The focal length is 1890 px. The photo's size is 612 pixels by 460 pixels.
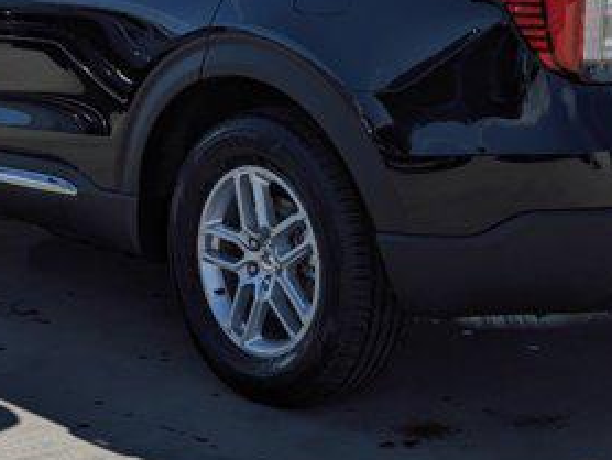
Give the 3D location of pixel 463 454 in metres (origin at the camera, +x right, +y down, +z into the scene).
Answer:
(0.38, 0.54, 4.57)

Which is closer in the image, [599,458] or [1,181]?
[599,458]

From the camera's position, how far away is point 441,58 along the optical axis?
429cm

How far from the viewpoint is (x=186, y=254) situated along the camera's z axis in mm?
5035

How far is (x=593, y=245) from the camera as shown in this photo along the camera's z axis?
13.8ft

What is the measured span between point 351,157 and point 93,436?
96cm

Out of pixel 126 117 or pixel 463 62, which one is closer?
pixel 463 62

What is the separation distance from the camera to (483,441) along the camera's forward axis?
4.67 metres

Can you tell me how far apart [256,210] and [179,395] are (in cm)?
56

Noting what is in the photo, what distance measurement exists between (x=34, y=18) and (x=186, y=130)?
628mm

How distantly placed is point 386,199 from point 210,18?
745 millimetres

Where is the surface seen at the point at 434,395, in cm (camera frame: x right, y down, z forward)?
(34, 44, 504)

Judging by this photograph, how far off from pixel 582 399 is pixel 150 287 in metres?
1.74

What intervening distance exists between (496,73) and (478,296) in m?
0.52

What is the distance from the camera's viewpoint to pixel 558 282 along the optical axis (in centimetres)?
427

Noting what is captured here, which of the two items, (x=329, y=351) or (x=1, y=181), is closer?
(x=329, y=351)

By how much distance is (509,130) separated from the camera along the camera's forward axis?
13.8 ft

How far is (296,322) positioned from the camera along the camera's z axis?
4824mm

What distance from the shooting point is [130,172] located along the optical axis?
5.14 metres

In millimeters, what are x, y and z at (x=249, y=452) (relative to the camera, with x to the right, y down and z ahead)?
(-135, 535, 4573)

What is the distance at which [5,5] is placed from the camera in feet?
18.0
